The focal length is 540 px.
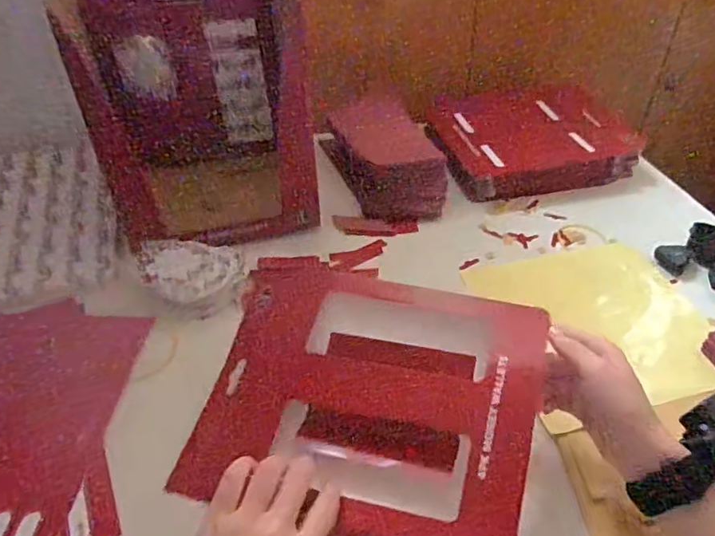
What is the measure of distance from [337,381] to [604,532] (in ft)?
0.76

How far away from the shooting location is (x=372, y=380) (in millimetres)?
442

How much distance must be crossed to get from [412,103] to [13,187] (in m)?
0.50

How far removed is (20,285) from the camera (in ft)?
1.86

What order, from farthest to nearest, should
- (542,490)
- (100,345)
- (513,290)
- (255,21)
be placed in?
1. (255,21)
2. (513,290)
3. (100,345)
4. (542,490)

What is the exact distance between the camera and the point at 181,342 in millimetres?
524

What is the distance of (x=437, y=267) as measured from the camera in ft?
1.98

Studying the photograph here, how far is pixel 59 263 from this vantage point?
23.31 inches

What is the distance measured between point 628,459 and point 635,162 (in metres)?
0.53

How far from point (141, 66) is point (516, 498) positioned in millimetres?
609

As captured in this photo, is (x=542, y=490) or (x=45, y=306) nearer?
(x=542, y=490)

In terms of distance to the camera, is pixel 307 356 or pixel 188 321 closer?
pixel 307 356

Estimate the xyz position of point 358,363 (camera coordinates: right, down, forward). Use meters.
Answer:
(0.004, 0.080, 0.452)

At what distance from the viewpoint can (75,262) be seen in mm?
594

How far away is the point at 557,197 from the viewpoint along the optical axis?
70.0 cm

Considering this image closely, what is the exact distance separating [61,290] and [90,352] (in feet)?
0.28

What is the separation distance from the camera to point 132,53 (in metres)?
0.66

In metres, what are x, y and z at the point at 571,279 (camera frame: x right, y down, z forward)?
(0.248, 0.013, 0.596)

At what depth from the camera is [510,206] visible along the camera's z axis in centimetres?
68.6

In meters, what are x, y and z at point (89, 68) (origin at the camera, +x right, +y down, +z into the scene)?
(-0.283, -0.215, 0.643)

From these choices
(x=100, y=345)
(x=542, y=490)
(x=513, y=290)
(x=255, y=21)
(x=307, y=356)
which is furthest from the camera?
(x=255, y=21)

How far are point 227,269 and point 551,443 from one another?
1.131 ft
